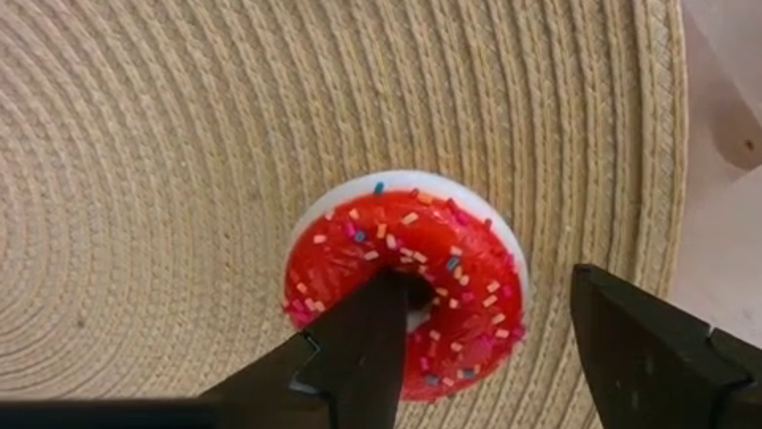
Query: What planar nudge makes the fingers point straight at the small red sprinkled donut @ (407, 286)?
Result: 19mm left, 7mm up
Query: Camera-to-small red sprinkled donut @ (407, 286) range?
Result: 97mm
